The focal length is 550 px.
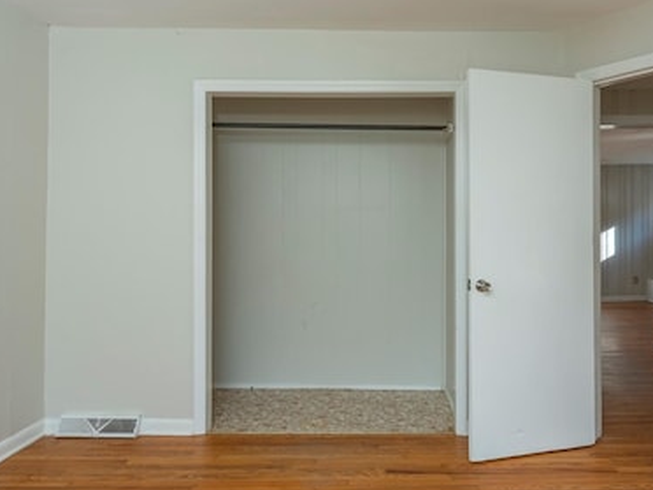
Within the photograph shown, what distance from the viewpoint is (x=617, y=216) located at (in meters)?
9.21

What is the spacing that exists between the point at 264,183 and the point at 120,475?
225 cm

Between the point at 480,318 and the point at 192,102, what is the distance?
209cm

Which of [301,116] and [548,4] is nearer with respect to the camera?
[548,4]

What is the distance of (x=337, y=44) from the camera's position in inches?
130

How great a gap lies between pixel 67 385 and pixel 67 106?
165cm

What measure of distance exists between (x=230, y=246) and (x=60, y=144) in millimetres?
1382

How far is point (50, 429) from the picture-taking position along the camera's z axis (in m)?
3.44

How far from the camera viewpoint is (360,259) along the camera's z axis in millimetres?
4269

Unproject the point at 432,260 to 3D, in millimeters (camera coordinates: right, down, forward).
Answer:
(836, 122, 4209)

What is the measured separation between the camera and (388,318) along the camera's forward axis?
4249 mm

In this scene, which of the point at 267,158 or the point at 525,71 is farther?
the point at 267,158

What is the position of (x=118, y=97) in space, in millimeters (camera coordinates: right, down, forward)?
(-1215, -875, 3400)

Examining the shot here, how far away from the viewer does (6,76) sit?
3.07m

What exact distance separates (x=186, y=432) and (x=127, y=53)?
227 cm

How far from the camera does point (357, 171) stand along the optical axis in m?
4.24

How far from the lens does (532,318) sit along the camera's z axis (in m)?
2.84

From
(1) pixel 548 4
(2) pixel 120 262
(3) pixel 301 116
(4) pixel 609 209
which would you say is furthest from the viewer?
(4) pixel 609 209

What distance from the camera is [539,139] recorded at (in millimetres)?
2842

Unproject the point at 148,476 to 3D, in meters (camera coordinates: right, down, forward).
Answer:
(-0.85, 1.12, 2.78)

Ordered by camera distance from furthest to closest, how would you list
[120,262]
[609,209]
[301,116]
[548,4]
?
[609,209] > [301,116] > [120,262] > [548,4]

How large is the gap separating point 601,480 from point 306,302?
7.95 feet

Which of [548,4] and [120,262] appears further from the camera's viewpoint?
[120,262]
